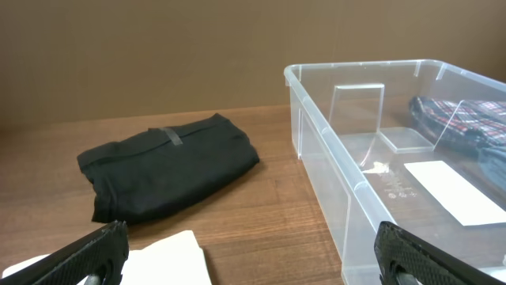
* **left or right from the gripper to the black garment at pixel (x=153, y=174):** left
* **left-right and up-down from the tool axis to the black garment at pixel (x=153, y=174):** left: 0.13 m, then down: 0.12 m
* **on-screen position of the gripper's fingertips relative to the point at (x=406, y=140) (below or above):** below
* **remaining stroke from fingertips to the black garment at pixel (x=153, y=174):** 0.22 m
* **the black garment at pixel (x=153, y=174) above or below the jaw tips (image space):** above
